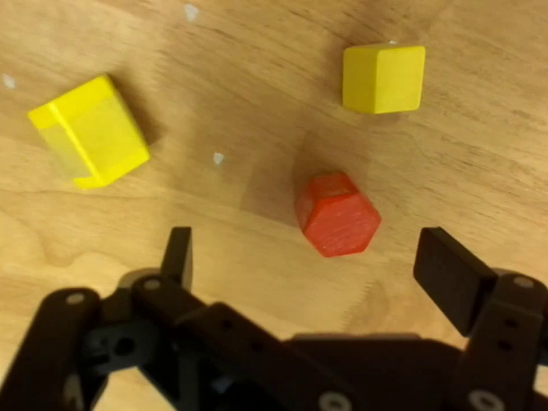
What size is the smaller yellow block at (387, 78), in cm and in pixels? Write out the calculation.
Physical span ≈ 3.7 cm
Endpoints: (342, 77), (422, 80)
Span in the image = √((422 - 342)² + (80 - 77)²) = 80 px
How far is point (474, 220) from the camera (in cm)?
24.3
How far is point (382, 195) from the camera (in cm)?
23.4
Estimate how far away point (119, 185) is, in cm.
22.5
